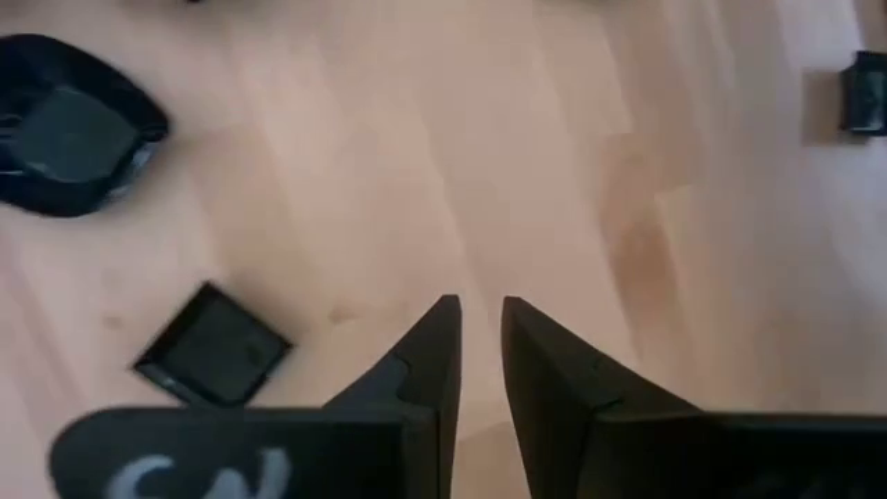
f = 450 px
The distance between the camera and the square black plate seen at (x=211, y=359) comes out to 25.7 centimeters.
The estimated width of the square black plate seen at (x=211, y=359) is 6.1 centimeters.
